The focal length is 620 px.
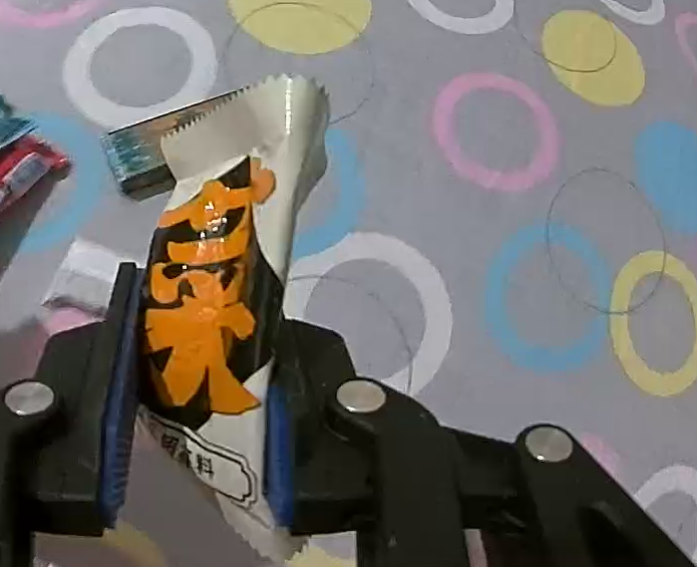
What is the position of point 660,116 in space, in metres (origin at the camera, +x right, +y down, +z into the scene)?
(0.282, -0.124, 0.484)

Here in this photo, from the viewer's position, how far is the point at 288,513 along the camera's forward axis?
0.246ft

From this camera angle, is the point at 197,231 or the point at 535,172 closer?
the point at 197,231

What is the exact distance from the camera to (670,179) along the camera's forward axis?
0.46 m

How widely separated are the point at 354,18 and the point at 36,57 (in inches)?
9.40

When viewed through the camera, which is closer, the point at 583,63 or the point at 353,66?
the point at 353,66

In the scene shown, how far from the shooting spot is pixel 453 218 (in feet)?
1.32

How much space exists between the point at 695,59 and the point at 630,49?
0.09 metres

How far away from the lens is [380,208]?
390 mm

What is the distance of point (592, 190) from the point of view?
1.436ft

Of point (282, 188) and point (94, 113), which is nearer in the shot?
point (282, 188)

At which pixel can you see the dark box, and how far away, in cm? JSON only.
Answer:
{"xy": [137, 156], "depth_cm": 34.3}

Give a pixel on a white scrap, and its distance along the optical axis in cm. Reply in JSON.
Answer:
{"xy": [87, 276], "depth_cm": 31.9}

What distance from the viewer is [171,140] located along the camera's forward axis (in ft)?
0.39

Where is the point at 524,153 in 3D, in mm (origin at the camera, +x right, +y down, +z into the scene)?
(130, -88, 433)

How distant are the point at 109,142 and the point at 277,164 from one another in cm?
27.7

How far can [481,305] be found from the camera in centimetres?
38.6

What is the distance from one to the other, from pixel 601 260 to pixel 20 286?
1.242ft

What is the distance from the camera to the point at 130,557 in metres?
0.29
